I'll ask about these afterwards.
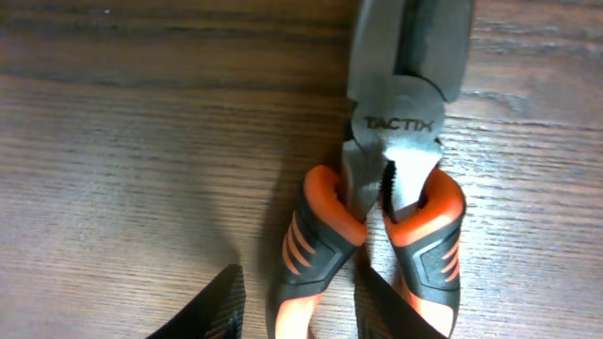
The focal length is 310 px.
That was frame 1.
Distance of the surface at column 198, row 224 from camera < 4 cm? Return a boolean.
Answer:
false
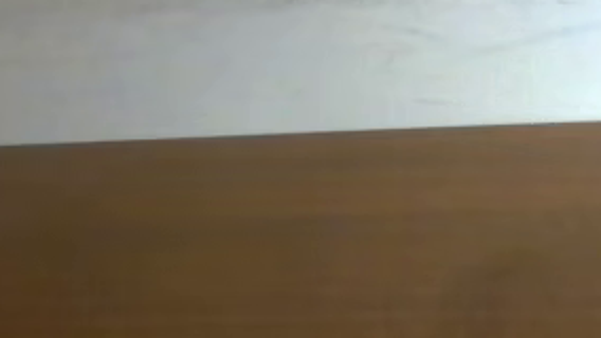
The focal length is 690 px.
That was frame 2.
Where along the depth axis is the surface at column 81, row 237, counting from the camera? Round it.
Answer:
From where the picture was taken, the surface at column 81, row 237 is about 54 cm away.
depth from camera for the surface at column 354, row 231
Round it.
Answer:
From the viewpoint of this photo, the surface at column 354, row 231 is 49 cm away.
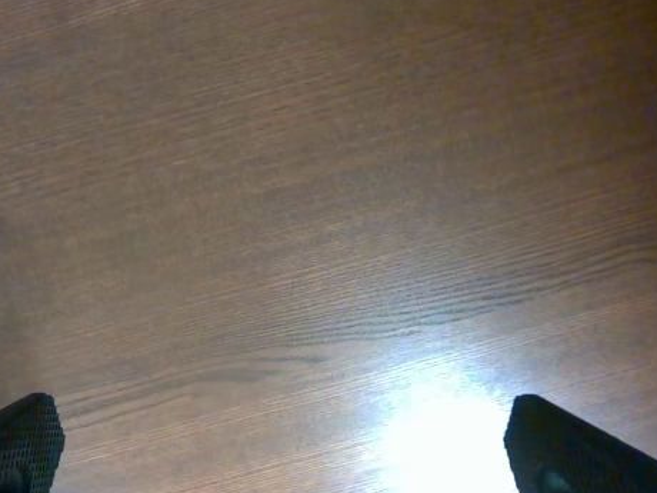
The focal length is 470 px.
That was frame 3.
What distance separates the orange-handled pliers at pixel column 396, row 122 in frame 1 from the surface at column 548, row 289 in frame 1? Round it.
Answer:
Measured in 3D, the distance from the orange-handled pliers at pixel column 396, row 122 in frame 1 to the surface at column 548, row 289 in frame 1 is 9 cm.
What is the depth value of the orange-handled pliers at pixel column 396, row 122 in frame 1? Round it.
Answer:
Seen from the camera, the orange-handled pliers at pixel column 396, row 122 in frame 1 lies at a depth of 6 cm.
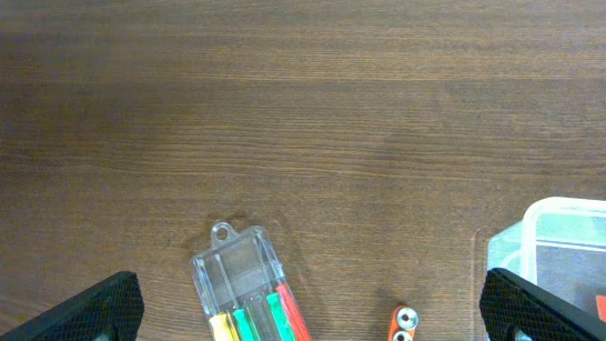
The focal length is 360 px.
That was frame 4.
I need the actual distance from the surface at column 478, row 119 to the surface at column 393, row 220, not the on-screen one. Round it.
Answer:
Straight-line distance, the surface at column 478, row 119 to the surface at column 393, row 220: 13 cm.
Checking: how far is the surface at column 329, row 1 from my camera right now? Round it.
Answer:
The surface at column 329, row 1 has a depth from the camera of 41 cm.
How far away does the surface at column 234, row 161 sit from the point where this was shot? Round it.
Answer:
The surface at column 234, row 161 lies at roughly 36 cm from the camera.
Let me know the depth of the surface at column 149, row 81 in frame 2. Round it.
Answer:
The camera sees the surface at column 149, row 81 in frame 2 at a depth of 67 cm.
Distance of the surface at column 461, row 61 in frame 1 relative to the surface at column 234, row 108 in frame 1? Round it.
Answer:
The surface at column 461, row 61 in frame 1 lies at a distance from the surface at column 234, row 108 in frame 1 of about 5 cm.
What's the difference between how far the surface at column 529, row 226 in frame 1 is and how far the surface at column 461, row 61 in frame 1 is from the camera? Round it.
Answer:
The difference in camera distance, the surface at column 529, row 226 in frame 1 minus the surface at column 461, row 61 in frame 1, is 3 cm.
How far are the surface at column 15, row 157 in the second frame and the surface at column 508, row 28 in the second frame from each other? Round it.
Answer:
The distance separating the surface at column 15, row 157 in the second frame and the surface at column 508, row 28 in the second frame is roughly 47 cm.
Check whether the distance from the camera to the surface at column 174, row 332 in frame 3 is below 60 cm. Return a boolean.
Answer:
true
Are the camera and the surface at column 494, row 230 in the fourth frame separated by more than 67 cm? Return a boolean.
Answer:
false
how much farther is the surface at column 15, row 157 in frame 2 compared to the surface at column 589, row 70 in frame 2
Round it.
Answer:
The surface at column 15, row 157 in frame 2 is farther from the camera than the surface at column 589, row 70 in frame 2 by 13 cm.
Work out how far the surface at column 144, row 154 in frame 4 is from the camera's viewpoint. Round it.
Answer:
The estimated depth of the surface at column 144, row 154 in frame 4 from the camera is 37 cm.
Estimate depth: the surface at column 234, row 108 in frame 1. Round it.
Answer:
The surface at column 234, row 108 in frame 1 sits 7 cm from the camera.
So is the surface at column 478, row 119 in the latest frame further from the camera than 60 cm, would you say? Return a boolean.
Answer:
false
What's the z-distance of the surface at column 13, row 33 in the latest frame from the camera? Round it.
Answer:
Looking through the camera, the surface at column 13, row 33 in the latest frame is about 45 cm away.
